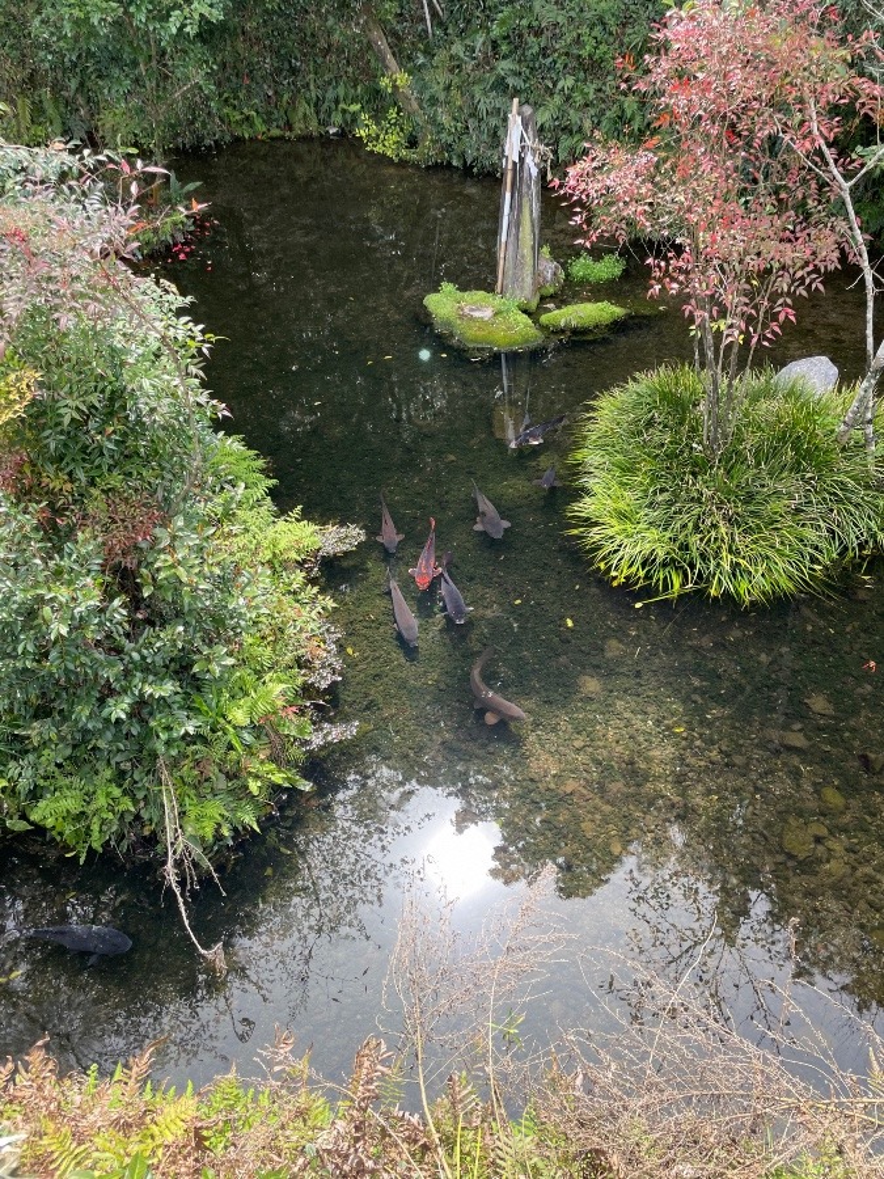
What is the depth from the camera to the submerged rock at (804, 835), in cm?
491.4
